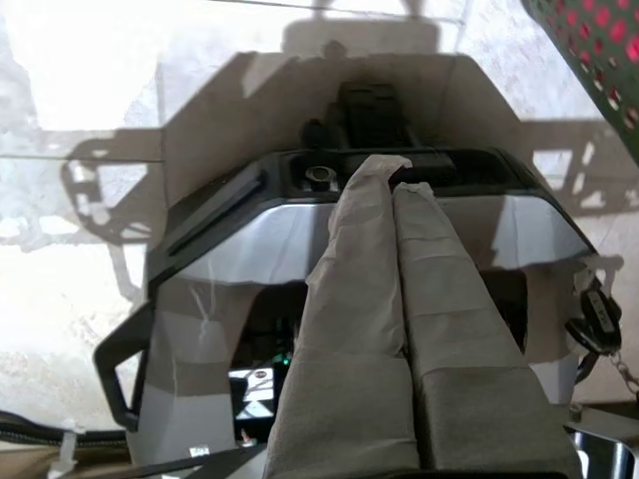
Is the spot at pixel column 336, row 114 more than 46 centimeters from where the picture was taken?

yes

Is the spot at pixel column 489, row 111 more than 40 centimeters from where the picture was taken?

yes

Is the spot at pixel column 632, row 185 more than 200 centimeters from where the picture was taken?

no

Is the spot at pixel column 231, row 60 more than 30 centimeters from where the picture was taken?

yes

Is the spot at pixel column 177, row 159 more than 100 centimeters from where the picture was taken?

no

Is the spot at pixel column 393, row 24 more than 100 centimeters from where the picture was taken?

no

